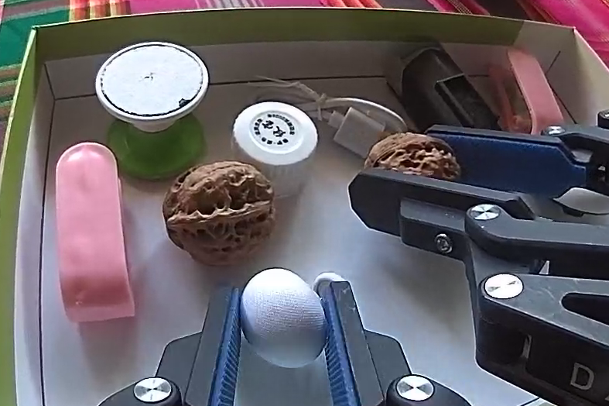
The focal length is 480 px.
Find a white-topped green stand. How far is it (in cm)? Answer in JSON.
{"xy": [152, 99], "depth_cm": 13.2}
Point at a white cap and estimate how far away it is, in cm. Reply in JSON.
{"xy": [276, 134], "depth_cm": 14.8}
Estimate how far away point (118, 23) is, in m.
0.15
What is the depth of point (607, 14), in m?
0.32
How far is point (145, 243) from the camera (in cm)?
13.9
